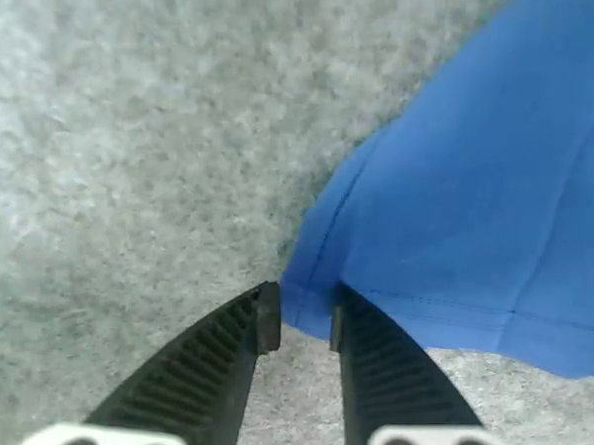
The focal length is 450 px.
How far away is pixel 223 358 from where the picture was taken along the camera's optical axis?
0.098 metres

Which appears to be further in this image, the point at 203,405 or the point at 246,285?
the point at 246,285

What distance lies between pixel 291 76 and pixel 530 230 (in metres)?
0.075

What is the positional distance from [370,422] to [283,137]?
2.64 inches

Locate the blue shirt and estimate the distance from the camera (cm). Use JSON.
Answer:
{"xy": [459, 184], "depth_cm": 11.2}

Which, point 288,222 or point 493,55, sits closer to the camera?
point 493,55

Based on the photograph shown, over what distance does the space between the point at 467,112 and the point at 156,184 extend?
0.259ft

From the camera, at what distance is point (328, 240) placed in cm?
12.0

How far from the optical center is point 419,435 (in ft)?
0.246

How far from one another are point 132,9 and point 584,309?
149 millimetres

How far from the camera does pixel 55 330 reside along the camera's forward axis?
134mm

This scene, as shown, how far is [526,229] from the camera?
119mm

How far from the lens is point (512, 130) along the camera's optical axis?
107 mm

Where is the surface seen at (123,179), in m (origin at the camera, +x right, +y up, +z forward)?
(-0.044, 0.011, 0.116)

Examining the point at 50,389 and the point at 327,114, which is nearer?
the point at 327,114

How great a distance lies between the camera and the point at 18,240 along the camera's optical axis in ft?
0.399

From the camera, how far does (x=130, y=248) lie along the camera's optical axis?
0.414 feet

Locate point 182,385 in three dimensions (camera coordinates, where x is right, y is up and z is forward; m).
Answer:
(-0.023, -0.032, 0.090)
